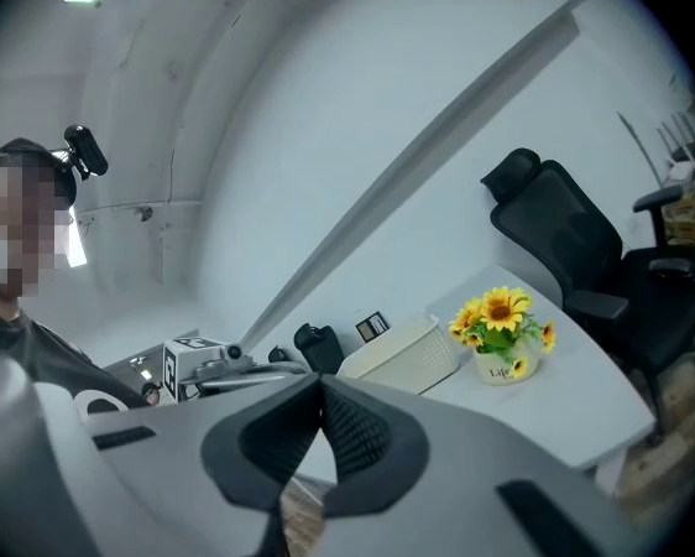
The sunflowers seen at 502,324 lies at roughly 24.0 cm from the camera.
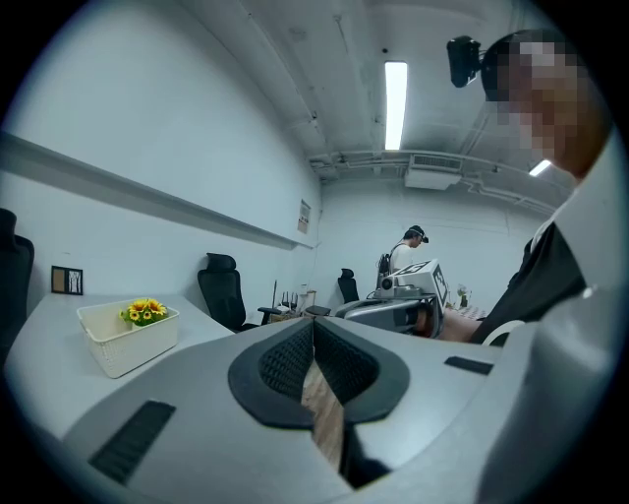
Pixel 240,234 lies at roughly 147.3 cm from the camera.
